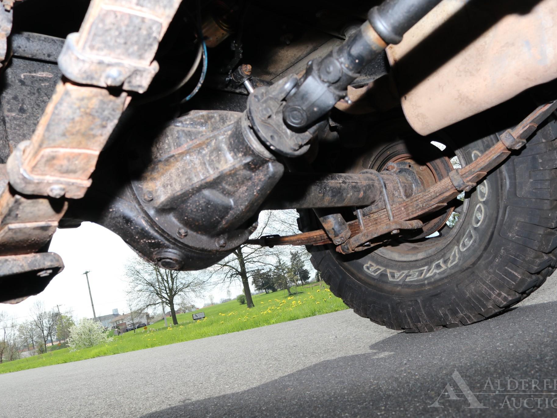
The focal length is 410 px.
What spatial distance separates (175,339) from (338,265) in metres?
6.74

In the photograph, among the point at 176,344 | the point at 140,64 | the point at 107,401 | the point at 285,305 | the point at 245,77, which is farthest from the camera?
the point at 285,305

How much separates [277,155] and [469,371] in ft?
2.97

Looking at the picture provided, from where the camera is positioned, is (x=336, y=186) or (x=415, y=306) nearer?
(x=336, y=186)

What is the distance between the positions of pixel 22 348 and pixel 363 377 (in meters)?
48.8

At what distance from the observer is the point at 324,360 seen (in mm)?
2121

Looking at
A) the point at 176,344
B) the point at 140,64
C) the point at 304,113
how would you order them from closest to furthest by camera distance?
1. the point at 140,64
2. the point at 304,113
3. the point at 176,344

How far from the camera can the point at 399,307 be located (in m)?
1.86

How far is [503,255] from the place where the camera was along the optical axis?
158cm

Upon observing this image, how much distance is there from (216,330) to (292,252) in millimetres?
6783

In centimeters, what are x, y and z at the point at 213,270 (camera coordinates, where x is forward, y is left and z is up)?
(1703, 270, -255)

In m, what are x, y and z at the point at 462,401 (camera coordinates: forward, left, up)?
(1.07, -0.48, -0.50)

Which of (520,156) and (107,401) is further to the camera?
(107,401)

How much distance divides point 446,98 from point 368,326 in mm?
2127

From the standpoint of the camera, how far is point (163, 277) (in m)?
20.8

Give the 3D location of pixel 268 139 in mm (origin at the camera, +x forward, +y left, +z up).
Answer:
(979, 24, 166)

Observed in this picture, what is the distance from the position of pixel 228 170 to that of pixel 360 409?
2.59 ft

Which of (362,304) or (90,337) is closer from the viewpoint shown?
(362,304)

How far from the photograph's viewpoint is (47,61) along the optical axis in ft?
3.61

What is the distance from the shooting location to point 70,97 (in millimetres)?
741

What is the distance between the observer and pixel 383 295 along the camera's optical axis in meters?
1.92

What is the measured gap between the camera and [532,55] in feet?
3.22

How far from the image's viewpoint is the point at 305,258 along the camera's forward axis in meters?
15.6
